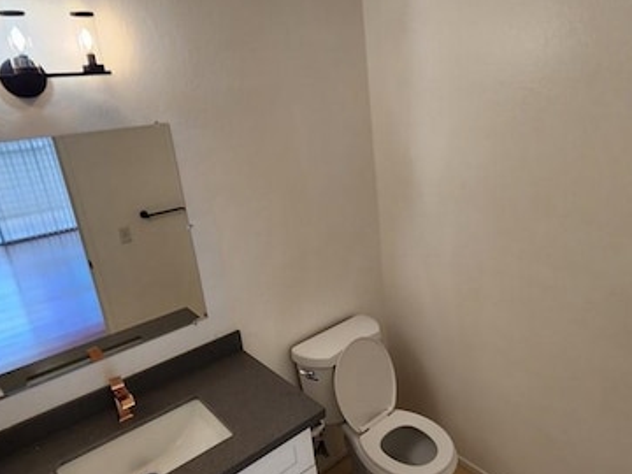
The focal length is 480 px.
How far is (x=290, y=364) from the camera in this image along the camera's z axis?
2.21 m

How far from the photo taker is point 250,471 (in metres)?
1.49

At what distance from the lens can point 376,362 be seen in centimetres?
223

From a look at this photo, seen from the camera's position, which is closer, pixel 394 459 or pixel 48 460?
pixel 48 460

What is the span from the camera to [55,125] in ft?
4.93

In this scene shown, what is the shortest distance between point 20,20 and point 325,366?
62.9 inches

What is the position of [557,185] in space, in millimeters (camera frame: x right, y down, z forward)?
(845, -180, 1591)

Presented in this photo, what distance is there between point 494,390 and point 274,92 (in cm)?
160

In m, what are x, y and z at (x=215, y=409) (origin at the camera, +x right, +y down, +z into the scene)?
(-0.34, 0.60, 1.70)

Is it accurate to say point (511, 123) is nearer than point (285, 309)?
Yes

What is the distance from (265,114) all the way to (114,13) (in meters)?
0.60

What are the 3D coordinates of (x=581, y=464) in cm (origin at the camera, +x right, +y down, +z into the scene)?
(107, 91, 183)

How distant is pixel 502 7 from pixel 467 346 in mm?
1404

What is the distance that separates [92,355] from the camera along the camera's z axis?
1.71 m

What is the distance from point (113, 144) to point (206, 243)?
1.55 ft

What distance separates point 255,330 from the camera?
6.79 feet

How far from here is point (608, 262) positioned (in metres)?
1.52

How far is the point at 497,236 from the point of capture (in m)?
1.84

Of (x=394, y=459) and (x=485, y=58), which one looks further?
(x=394, y=459)

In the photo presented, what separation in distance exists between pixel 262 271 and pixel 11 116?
3.28ft

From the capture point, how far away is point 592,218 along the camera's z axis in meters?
1.52
